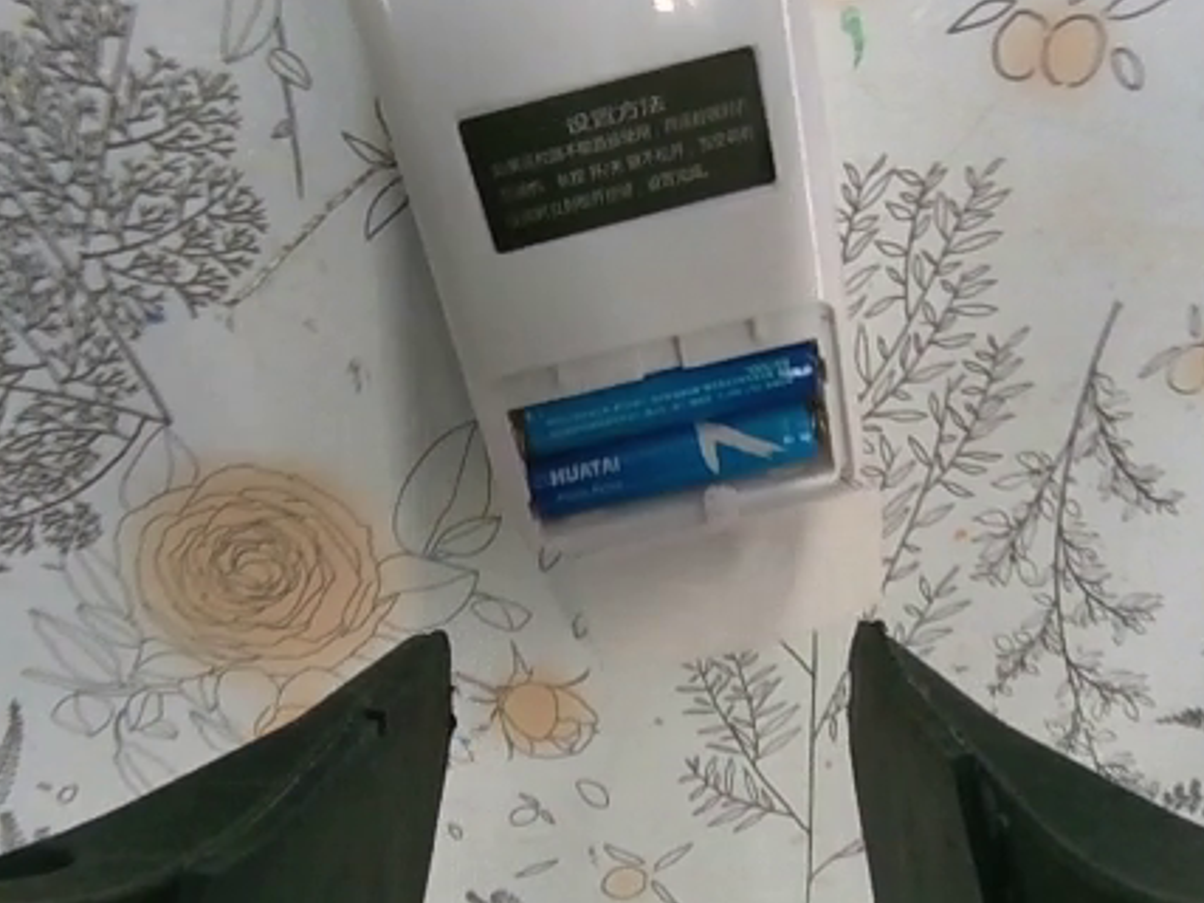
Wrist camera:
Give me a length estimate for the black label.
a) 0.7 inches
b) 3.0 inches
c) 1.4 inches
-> c)
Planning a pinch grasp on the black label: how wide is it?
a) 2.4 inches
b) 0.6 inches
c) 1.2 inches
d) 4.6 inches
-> b)
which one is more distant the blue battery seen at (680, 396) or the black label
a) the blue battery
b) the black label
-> a)
